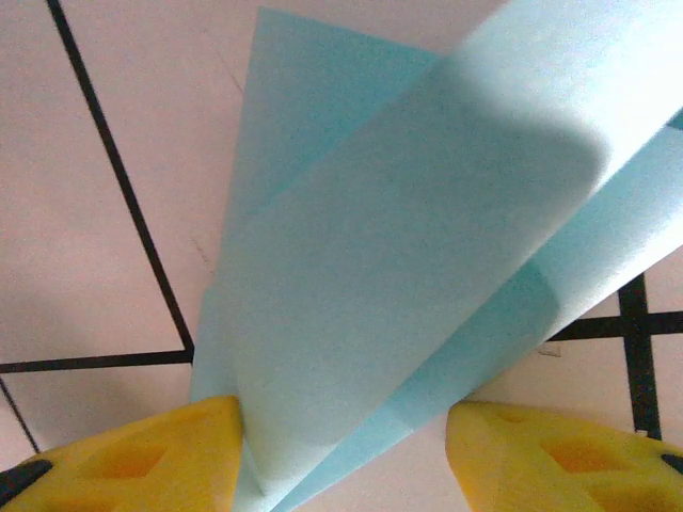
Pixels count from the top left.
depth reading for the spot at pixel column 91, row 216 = 10.9 centimeters
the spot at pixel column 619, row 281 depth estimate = 6.7 centimeters
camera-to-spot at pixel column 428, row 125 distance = 6.6 centimeters
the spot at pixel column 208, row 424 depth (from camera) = 7.7 centimeters
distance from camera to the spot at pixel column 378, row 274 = 7.6 centimeters
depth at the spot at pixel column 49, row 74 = 9.9 centimeters
